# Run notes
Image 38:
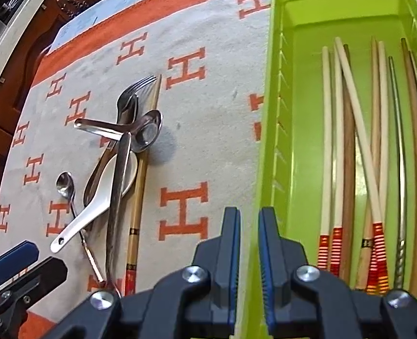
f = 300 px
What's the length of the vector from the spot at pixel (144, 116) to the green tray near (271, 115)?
13.9 cm
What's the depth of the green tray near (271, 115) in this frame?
17.8 cm
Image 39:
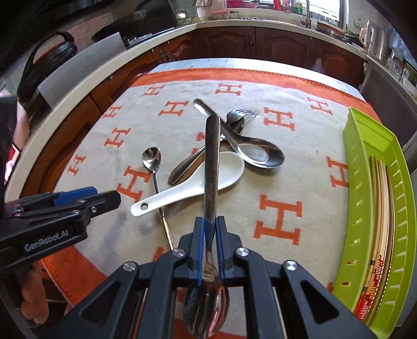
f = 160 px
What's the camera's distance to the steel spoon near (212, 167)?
11.4 cm
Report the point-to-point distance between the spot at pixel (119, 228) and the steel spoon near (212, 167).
13.1 cm
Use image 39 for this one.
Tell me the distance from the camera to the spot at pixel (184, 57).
67.7 cm
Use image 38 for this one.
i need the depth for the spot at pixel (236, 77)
25.8 cm
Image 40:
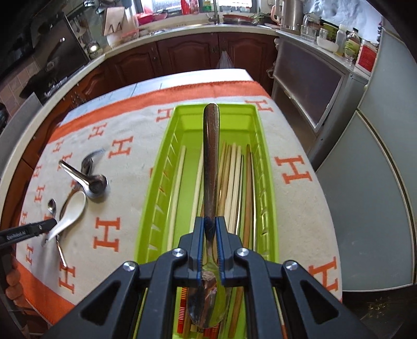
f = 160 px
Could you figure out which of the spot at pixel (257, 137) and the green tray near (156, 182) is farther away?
The spot at pixel (257, 137)
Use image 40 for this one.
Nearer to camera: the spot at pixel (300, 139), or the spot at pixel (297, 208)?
The spot at pixel (297, 208)
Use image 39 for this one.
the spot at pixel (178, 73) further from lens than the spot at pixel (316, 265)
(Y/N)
Y
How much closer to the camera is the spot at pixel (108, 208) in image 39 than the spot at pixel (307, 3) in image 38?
9.3 cm
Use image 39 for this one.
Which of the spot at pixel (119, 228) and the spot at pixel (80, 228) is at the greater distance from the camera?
The spot at pixel (119, 228)
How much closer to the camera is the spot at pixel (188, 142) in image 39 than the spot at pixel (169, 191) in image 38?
4.4 cm
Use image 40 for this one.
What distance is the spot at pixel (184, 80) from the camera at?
36.3 cm
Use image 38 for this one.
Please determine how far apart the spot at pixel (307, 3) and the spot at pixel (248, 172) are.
15.6 cm
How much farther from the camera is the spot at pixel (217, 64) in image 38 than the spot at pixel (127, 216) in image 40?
9.5 cm
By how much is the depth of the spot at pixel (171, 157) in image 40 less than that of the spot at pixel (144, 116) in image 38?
7.9 cm
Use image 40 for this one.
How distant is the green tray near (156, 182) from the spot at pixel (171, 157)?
4.9 cm
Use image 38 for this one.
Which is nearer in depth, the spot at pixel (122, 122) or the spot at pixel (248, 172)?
The spot at pixel (248, 172)
